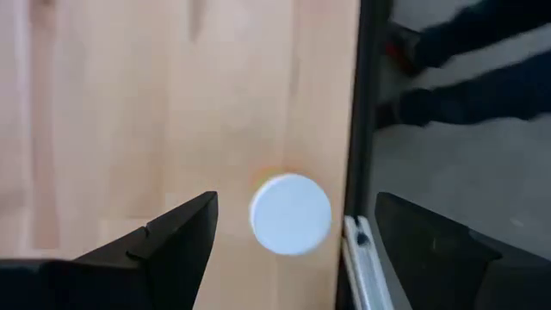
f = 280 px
lateral delta fingertips to the round white cap seen at x=289, y=213
=> 0.3 cm left.
Ignoring left-right and up-down, how far ahead of the fingers along the gripper's axis is the round white cap seen at x=289, y=213?
=> Approximately 4.8 cm.
